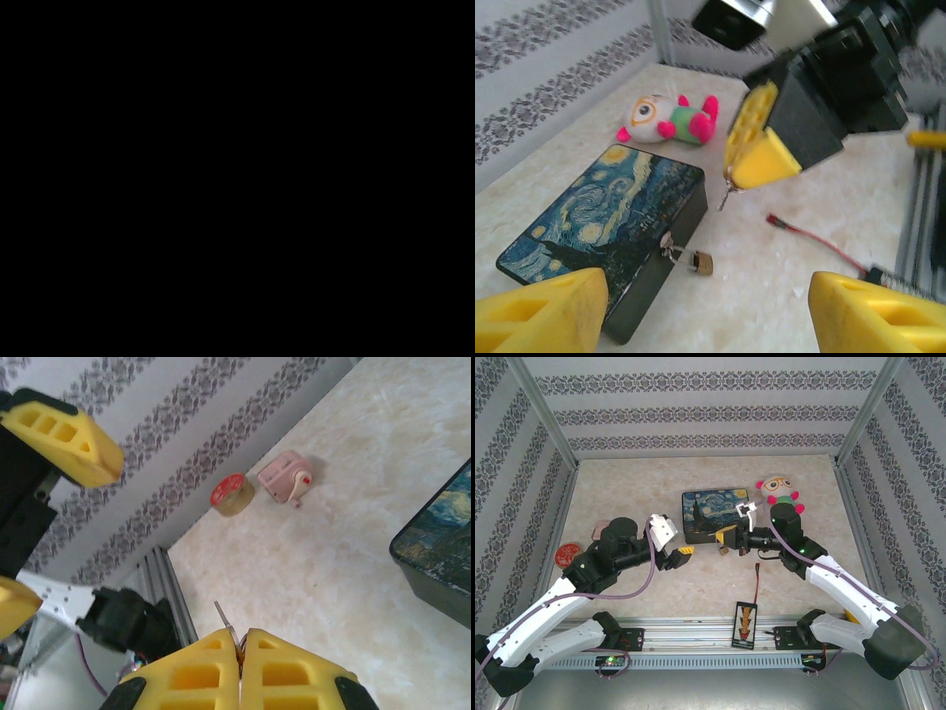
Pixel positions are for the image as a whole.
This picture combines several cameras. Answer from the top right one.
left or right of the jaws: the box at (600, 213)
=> Left
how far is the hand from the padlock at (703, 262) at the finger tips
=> 31.3 cm
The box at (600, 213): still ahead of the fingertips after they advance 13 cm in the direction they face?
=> Yes
